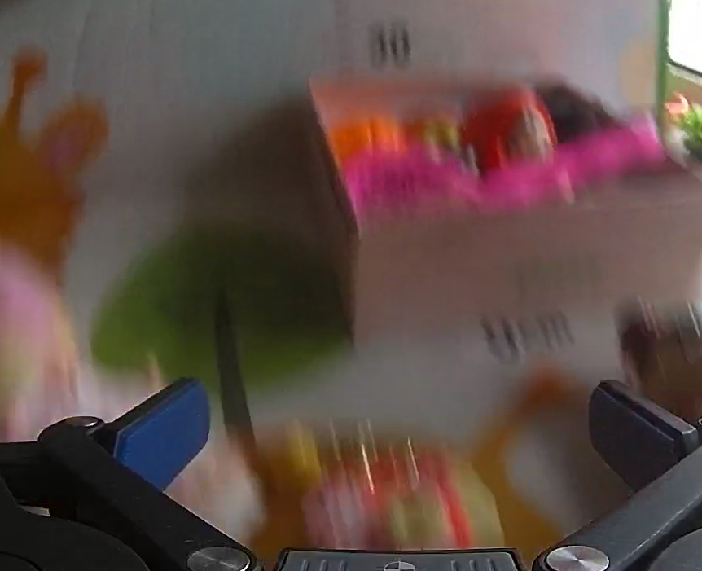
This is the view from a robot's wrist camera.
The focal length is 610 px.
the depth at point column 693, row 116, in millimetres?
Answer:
1903 millimetres
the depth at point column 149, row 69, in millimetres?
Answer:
386 millimetres
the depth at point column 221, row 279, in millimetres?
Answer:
336 millimetres
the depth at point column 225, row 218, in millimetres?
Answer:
393 millimetres
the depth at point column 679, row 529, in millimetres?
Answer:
67 millimetres
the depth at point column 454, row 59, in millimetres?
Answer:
426 millimetres
